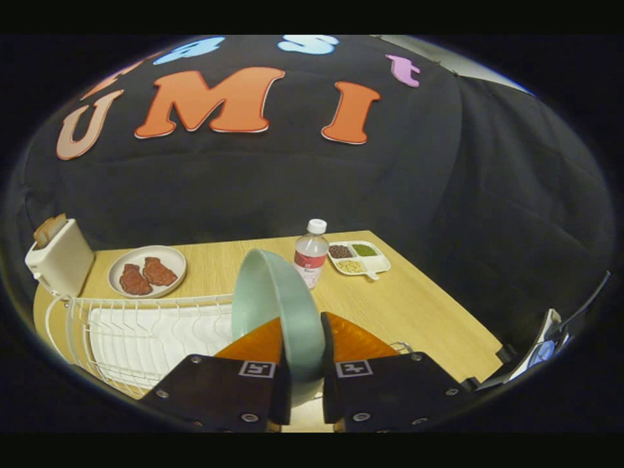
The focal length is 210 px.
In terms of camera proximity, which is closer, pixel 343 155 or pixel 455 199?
pixel 343 155

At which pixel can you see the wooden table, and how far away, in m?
(411, 305), 0.443 m

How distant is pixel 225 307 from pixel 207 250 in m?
0.217

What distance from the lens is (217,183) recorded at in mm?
544

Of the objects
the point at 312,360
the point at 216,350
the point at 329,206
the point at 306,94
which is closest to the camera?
the point at 312,360

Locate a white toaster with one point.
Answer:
(60, 260)

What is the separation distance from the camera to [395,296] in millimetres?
467

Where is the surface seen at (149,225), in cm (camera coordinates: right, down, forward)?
(-50.0, -3.8, 52.1)

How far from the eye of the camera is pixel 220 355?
0.256 feet

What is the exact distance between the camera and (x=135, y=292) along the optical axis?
0.300 meters

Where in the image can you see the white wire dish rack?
(138, 335)

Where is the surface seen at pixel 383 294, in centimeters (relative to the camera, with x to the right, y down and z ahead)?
(17.2, 16.2, 46.5)

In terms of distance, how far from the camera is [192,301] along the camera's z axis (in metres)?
0.311

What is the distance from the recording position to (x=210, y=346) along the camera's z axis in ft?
0.882

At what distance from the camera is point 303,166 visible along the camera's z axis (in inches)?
23.93

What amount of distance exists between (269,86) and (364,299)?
64.6 centimetres

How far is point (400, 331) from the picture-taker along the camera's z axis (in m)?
0.369

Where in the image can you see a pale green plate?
(276,304)

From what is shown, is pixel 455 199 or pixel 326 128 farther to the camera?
pixel 455 199

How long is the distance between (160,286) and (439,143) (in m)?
1.054

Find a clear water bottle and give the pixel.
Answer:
(311,254)

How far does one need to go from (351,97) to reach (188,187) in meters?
0.562
